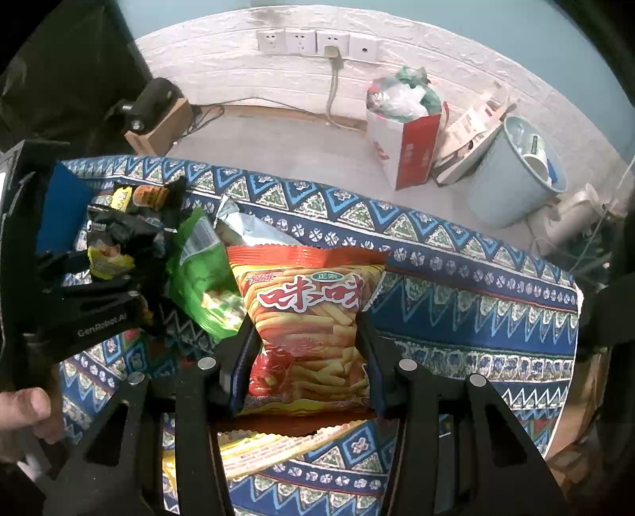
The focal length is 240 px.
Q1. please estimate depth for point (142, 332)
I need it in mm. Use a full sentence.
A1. The estimated depth of point (142, 332) from the camera is 189 mm.

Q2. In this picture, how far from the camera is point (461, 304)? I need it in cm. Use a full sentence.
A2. The estimated depth of point (461, 304) from the camera is 17.5 cm.

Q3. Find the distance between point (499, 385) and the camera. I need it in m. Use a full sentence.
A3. Point (499, 385) appears at a camera distance of 0.153 m.

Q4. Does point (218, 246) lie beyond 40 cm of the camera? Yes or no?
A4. no

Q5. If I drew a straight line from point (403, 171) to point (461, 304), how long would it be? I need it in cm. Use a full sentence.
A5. The 3D distance between point (403, 171) and point (461, 304) comes to 47.0 cm.

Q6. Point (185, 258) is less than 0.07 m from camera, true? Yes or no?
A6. no

